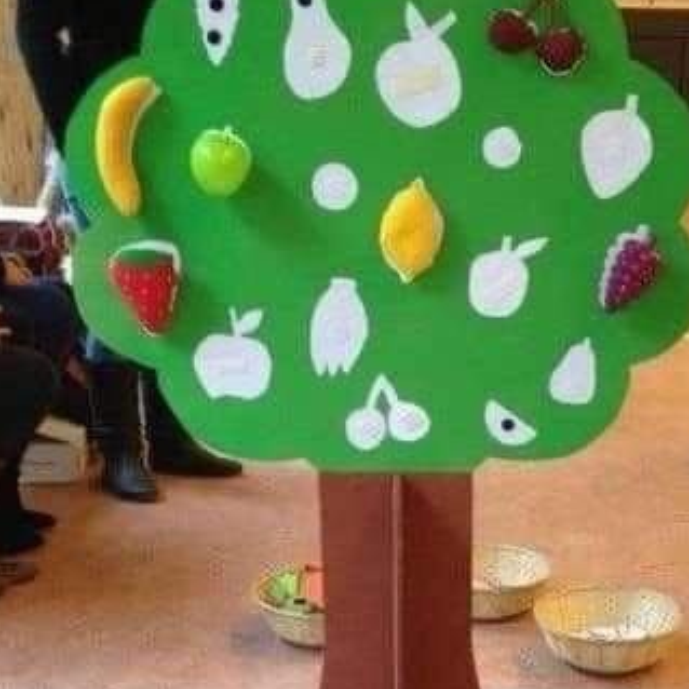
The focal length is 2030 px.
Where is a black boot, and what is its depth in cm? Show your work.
Pixel: (122, 433)
Edges: (109, 363), (132, 502)
Size in the image = sqrt((132 - 109)**2 + (502 - 363)**2) = 141 px
Physical size ~ 30.1 cm
Depth = focal length * physical size / size in the image = 2030 * 30.1 / 141 = 433.4 cm
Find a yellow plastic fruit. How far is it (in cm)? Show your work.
Pixel: (122, 141)
Edges: (119, 212), (130, 78)
Size in the image = sqrt((130 - 119)**2 + (212 - 78)**2) = 134 px
Physical size ~ 17.8 cm
Depth = focal length * physical size / size in the image = 2030 * 17.8 / 134 = 269.7 cm
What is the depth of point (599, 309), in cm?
279.1
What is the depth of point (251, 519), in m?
4.180
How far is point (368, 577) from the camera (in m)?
2.945
